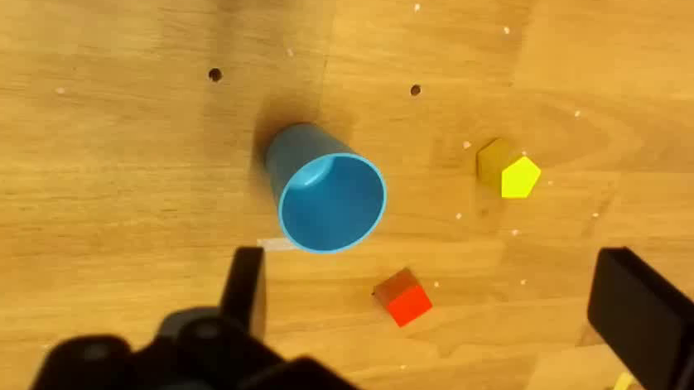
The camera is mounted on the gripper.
How far from the cup near (334, 205) is point (406, 3)? Roughly is fine. Say it as you would aloud.
six inches
In this picture, how far from the camera is the cup near (334, 205)? Roughly is fine. Say it as you would aloud.
nineteen inches
Point (479, 0) from point (198, 296), distance? Roughly is fine. Say it as you would aloud.
thirteen inches
Does point (479, 0) fall at a range of less than 40 inches from the camera? (yes/no)
yes
Which is nearer to us in this shot, point (406, 3) or point (492, 369)?
point (406, 3)
what is distance of point (198, 296) to the camera
Roughly is fine. Say it as you would aloud.
twenty inches
